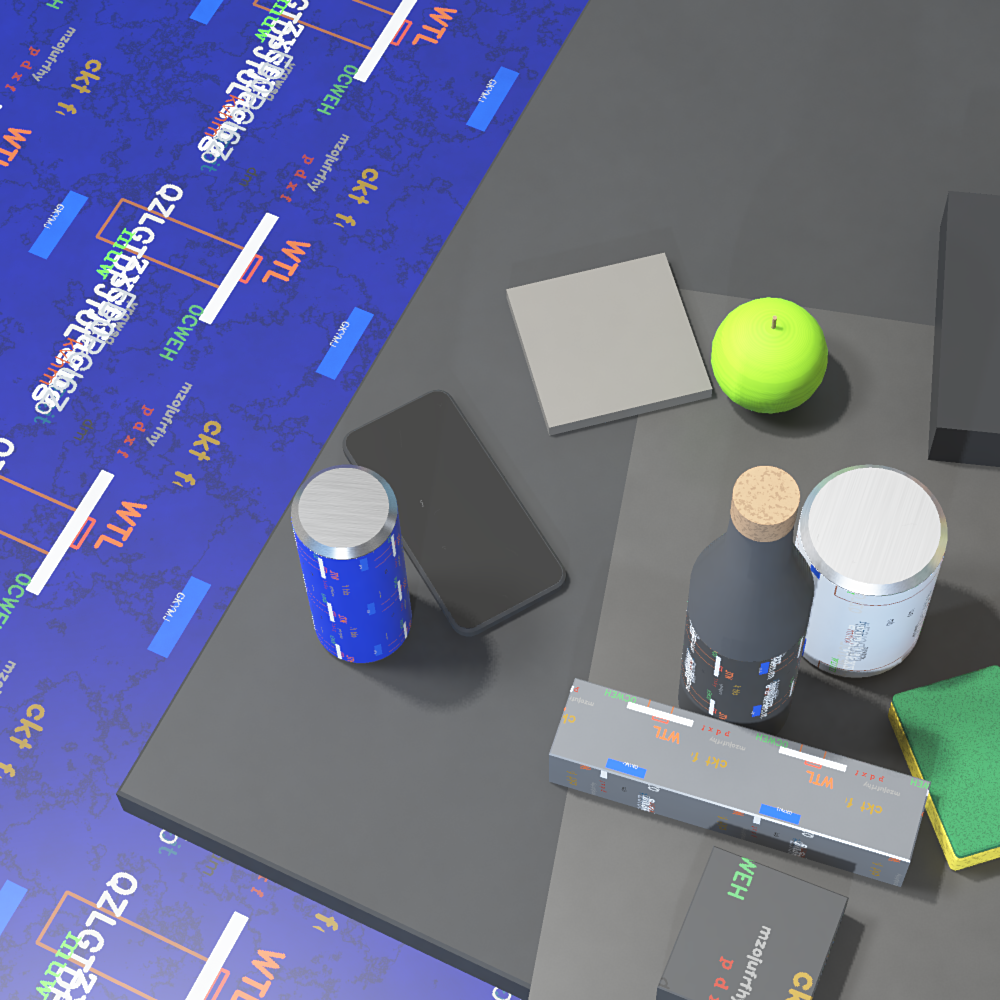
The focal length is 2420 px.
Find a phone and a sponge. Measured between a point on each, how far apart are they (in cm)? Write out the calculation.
Phone: pixel (457, 513), depth ≈ 133.4 cm
Sponge: pixel (956, 759), depth ≈ 124.1 cm
Offset in the image plane ≈ 28.7 cm
Depth offset = 133.4 - 124.1 = 9.3 cm
Distance = √(offset in the image plane² + depth offset²) = √(28.7² + 9.3²) = 30.2 cm
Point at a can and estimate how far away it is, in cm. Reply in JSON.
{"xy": [869, 567], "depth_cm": 119.9}
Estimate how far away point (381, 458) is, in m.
1.35
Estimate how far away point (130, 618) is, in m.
2.27
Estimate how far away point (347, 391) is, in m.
2.38
